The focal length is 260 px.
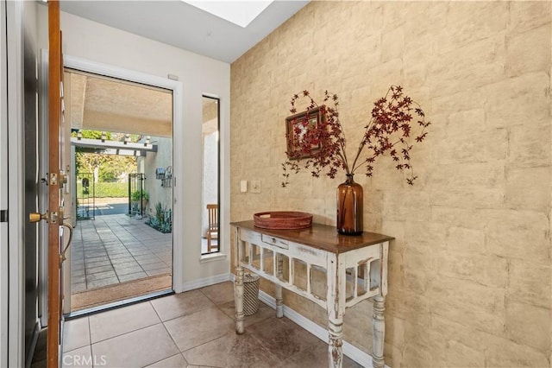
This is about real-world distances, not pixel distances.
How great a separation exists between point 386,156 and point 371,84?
0.47 meters

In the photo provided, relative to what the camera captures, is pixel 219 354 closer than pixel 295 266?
Yes

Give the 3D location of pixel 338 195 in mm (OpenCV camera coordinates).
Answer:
(370, 69, 1542)

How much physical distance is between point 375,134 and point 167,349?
6.44ft

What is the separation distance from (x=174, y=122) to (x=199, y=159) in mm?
456

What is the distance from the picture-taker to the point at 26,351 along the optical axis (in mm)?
1643

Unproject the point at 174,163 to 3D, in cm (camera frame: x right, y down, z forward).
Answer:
(-106, -21, 273)

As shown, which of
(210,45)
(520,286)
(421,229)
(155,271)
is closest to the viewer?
(520,286)

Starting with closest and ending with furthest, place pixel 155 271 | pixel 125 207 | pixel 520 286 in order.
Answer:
pixel 520 286 → pixel 155 271 → pixel 125 207

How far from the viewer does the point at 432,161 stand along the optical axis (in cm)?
132

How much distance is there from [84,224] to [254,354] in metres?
8.07

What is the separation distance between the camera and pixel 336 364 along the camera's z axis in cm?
126

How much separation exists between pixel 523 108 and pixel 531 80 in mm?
105

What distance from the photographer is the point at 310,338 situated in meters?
1.93

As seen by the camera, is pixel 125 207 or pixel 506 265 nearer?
pixel 506 265

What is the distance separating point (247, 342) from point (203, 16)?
2612 millimetres

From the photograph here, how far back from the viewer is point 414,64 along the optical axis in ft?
4.59

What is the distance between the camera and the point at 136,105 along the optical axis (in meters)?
4.73

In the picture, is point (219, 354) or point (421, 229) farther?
point (219, 354)

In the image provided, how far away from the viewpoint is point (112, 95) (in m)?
4.23

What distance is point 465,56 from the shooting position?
1208 mm

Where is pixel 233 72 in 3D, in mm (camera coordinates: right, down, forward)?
(-496, -1287, 3021)

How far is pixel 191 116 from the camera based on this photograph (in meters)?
2.80
